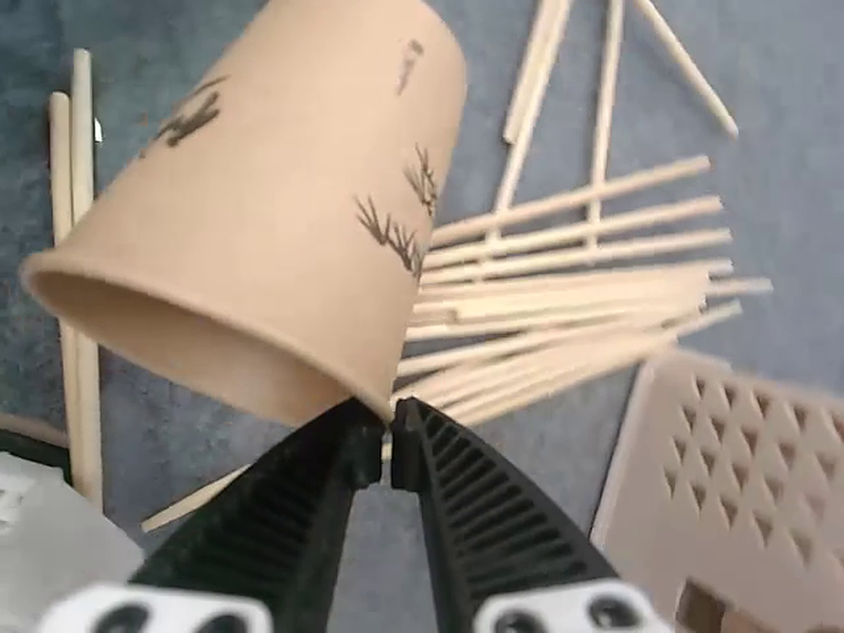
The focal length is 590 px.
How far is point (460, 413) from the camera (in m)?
0.255
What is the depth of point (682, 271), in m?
0.299
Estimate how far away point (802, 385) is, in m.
0.360
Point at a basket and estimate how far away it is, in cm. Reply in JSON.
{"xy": [739, 476], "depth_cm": 24.2}
